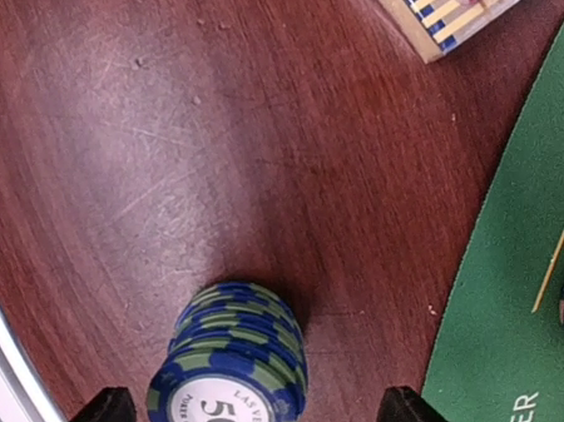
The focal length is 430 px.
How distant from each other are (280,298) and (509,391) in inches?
3.94

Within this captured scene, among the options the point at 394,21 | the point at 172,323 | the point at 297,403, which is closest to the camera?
the point at 297,403

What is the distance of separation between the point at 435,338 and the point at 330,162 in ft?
0.240

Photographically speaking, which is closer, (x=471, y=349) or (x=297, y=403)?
(x=297, y=403)

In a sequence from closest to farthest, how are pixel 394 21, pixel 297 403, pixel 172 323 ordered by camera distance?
pixel 297 403 < pixel 394 21 < pixel 172 323

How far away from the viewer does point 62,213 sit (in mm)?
138

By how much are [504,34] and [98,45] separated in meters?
0.136

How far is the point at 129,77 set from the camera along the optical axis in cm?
12.7

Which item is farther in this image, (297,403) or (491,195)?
(491,195)

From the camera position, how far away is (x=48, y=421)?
0.516 feet

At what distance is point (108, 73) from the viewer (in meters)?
0.127

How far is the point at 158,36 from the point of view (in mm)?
125

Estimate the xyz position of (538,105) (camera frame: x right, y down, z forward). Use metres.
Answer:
(0.086, -0.033, 0.121)

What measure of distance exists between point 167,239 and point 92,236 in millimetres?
28

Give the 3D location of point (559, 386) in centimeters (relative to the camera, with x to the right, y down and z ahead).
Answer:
(11.5, 7.3, 14.1)

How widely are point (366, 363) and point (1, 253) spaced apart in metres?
0.145

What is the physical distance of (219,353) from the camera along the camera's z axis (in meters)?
0.097

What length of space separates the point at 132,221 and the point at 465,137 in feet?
0.370

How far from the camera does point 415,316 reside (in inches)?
5.47

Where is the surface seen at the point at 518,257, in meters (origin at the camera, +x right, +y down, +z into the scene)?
(0.082, 0.017, 0.131)

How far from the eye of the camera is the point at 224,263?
13.8 cm

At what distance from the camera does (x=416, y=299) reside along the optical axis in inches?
5.43

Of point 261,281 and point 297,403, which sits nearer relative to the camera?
point 297,403
